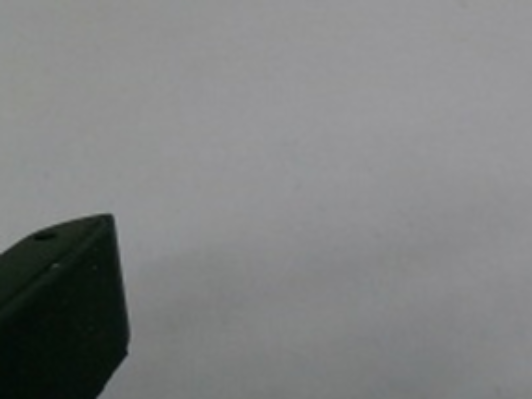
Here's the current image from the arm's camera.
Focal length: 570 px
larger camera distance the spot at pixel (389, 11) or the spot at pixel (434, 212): the spot at pixel (389, 11)
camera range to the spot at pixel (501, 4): 19.9cm
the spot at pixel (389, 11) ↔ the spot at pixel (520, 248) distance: 9.8cm
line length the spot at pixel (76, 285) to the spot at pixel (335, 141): 9.8cm
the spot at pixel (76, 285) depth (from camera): 8.0cm
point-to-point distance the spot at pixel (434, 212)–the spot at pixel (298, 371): 5.7cm
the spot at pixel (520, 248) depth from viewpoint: 14.2cm
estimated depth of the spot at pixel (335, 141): 16.2cm
